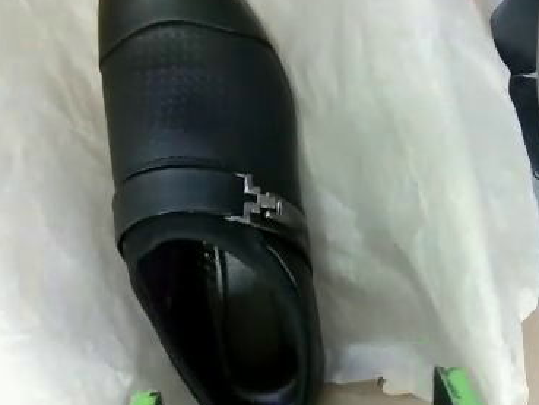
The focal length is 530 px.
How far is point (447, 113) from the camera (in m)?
0.167
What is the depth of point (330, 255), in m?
0.303
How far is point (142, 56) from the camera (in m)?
0.228
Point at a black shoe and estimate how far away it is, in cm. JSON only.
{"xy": [211, 231], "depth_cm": 20.8}
